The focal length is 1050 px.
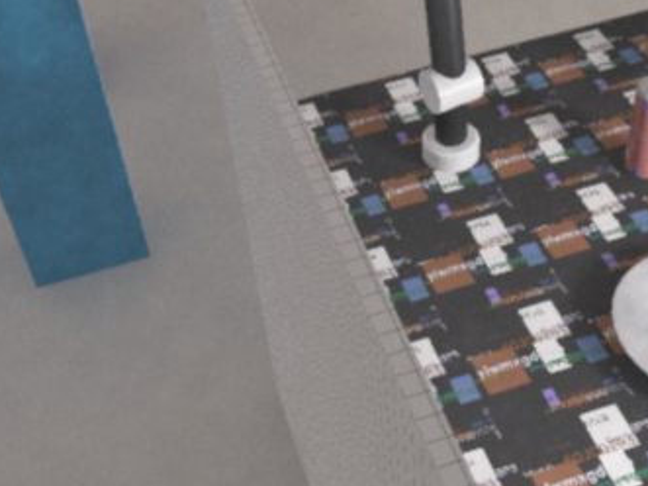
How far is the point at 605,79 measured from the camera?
1494 mm

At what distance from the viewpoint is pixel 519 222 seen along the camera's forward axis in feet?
4.316

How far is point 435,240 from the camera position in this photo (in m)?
1.307

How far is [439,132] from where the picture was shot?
136.0 cm

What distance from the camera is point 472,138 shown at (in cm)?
137.8

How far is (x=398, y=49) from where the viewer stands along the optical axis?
2697 millimetres

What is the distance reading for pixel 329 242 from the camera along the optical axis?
89.0 centimetres

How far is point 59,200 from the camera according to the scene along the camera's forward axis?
2.076 metres

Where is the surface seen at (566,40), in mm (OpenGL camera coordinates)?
(368, 307, -1565)

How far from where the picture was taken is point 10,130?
1.926m
